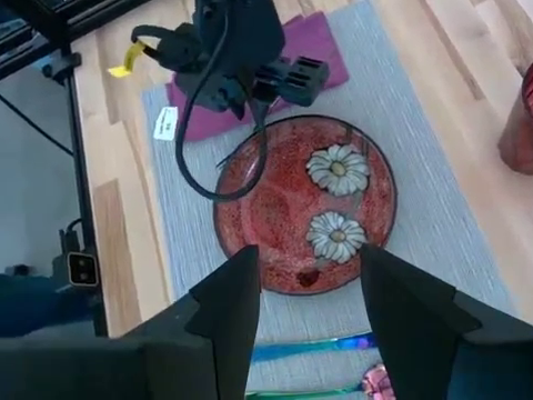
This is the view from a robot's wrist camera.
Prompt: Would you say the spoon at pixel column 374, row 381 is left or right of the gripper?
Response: Right.

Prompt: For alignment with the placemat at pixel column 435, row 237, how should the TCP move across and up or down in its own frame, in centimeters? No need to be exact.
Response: 16 centimeters to the right and 12 centimeters down.

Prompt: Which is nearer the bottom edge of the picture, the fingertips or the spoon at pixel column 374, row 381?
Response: The spoon at pixel column 374, row 381.

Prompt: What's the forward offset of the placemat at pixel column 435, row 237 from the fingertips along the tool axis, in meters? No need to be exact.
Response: Approx. 0.25 meters.

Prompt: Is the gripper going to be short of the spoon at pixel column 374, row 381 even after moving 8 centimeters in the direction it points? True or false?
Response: True.

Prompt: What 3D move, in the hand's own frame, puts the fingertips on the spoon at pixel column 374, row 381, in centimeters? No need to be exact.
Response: 9 centimeters to the right, 24 centimeters down and 18 centimeters forward.

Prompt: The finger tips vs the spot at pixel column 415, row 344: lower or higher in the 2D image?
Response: Higher.

